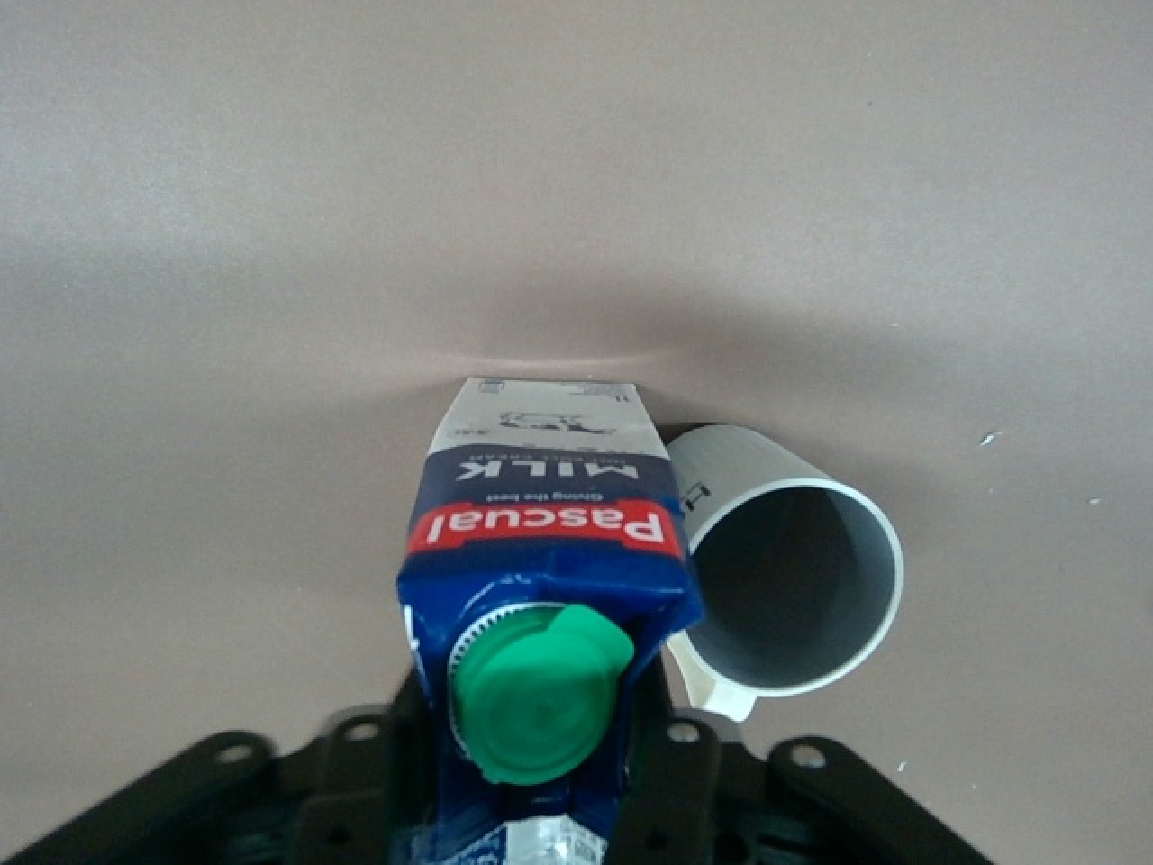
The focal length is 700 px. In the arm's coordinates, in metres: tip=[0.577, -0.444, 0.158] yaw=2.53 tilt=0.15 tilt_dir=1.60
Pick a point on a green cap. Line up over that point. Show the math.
Green cap: at (534, 683)
Going straight down, the gripper lands at: (538, 704)
Error right in the picture ~ -0.001 m
Error up in the picture ~ 0.028 m
Picture right, in the arm's axes = (cos(yaw), sin(yaw)) = (cos(2.53), sin(2.53)) = (-0.819, 0.574)
Picture up, in the arm's axes = (-sin(yaw), cos(yaw)) = (-0.574, -0.819)
Move = error right * picture right + error up * picture up = -0.001 * (-0.819, 0.574) + 0.028 * (-0.574, -0.819) = (-0.015, -0.024) m
Target = tip + move = (0.577, -0.444) + (-0.015, -0.024) = (0.562, -0.468) m
Distance to move = sqrt((-0.015)**2 + (-0.024)**2) = 0.028 m
Lined up before moving (within 0.02 m)? 0.028 >= 0.02, so no
